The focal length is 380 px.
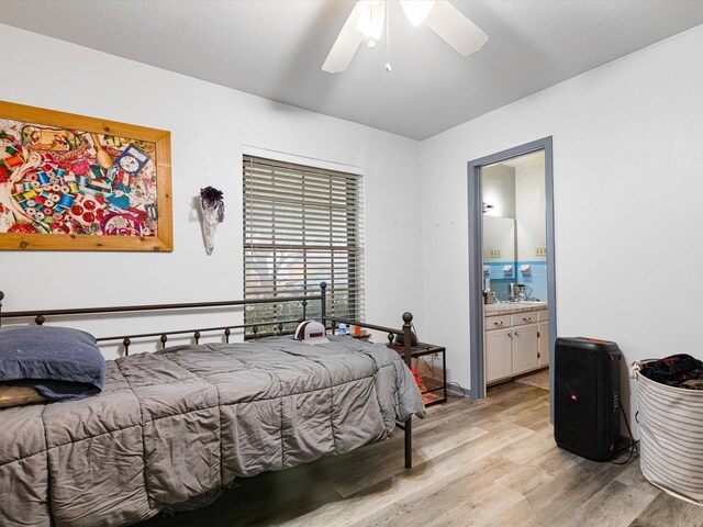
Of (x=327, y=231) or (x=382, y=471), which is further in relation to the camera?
(x=327, y=231)

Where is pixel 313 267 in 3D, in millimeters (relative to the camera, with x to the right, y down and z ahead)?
(-314, 32, 3170)

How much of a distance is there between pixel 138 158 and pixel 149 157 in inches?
2.5

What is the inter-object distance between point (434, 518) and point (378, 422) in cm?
47

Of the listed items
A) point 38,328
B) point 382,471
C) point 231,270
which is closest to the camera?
point 38,328

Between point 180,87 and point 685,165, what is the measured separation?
3093mm

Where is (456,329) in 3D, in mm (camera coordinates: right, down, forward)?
(962, 610, 3506)

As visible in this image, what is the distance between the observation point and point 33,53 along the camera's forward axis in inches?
81.4

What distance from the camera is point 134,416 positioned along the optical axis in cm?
130

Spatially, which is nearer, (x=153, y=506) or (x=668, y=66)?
(x=153, y=506)

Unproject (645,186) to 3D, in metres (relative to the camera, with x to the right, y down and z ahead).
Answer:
(1.77, -0.47, 2.30)

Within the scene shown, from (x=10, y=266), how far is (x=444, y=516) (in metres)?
2.50

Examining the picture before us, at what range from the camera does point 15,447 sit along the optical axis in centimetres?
110

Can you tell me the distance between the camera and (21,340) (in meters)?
1.33

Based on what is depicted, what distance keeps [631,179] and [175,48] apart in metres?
2.86

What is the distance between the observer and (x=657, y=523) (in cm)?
168

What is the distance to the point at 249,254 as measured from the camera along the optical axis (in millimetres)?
2844

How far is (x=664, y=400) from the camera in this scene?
75.3 inches

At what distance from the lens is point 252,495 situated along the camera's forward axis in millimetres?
1915

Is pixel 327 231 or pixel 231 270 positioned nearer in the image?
pixel 231 270

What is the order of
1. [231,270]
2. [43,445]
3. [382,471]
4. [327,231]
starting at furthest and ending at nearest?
[327,231] → [231,270] → [382,471] → [43,445]

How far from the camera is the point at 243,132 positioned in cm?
278

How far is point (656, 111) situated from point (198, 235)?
294 centimetres
